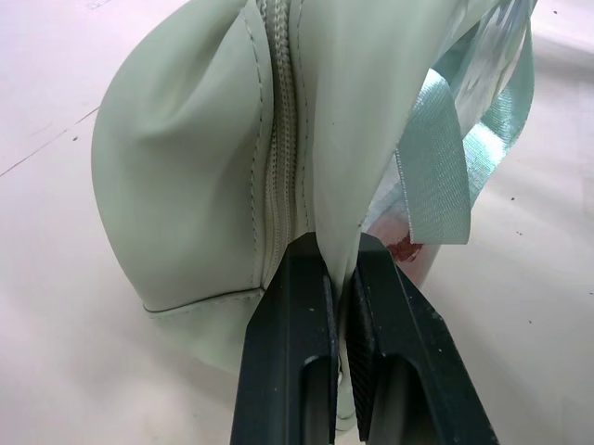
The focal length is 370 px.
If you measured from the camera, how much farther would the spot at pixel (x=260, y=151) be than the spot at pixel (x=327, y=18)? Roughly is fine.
2 centimeters
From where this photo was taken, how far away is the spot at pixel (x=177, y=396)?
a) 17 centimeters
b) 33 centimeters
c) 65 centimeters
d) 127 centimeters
a)
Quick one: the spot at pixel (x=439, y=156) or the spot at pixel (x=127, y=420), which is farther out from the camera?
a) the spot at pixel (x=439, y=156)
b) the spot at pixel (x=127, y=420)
b)
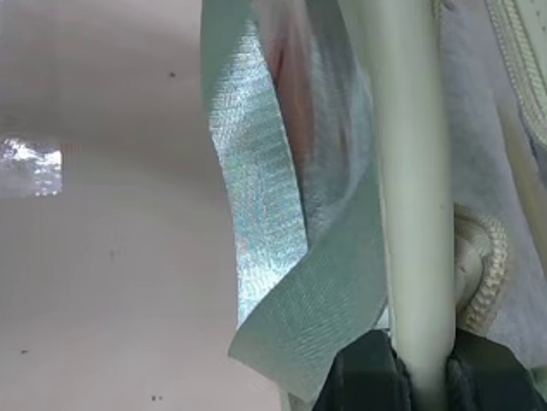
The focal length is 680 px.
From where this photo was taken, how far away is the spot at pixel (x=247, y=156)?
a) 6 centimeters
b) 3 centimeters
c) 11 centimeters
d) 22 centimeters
d)
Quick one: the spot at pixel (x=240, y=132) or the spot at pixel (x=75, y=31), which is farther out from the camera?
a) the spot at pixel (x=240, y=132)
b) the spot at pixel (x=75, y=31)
b)
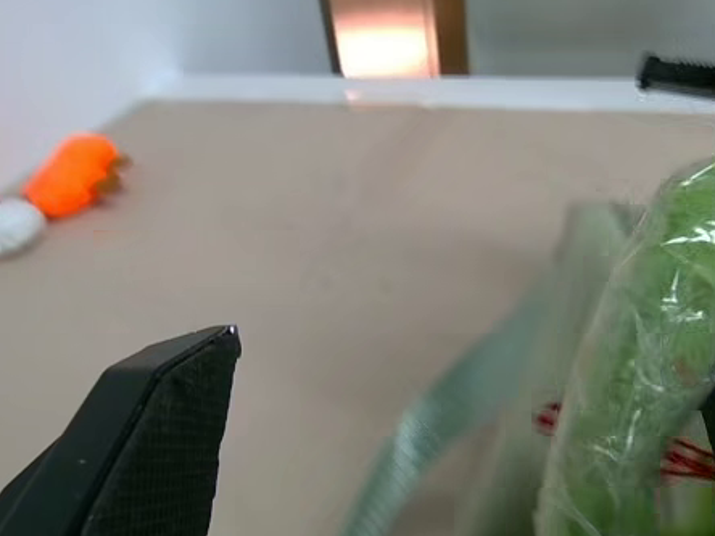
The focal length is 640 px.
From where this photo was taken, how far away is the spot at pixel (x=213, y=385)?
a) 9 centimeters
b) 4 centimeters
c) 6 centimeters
a)
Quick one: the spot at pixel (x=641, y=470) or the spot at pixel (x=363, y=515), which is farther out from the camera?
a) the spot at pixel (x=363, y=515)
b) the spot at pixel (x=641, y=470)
a)
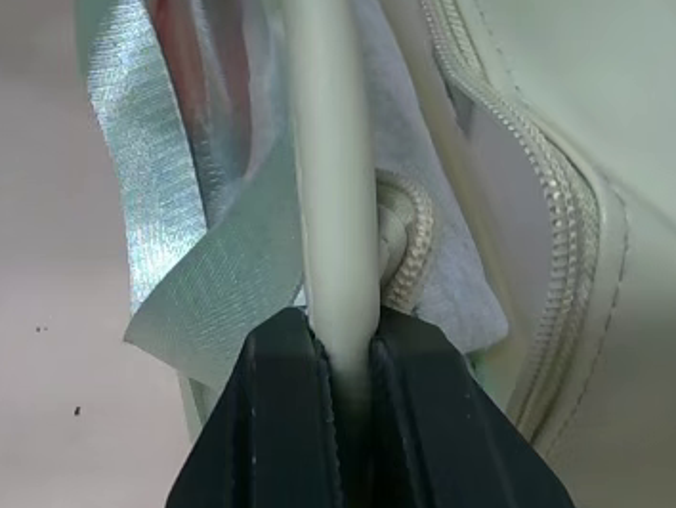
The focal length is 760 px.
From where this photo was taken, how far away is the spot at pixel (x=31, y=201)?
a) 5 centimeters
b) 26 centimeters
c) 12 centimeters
b)
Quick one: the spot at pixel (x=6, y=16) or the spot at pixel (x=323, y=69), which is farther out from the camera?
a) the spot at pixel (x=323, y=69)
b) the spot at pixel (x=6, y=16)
b)
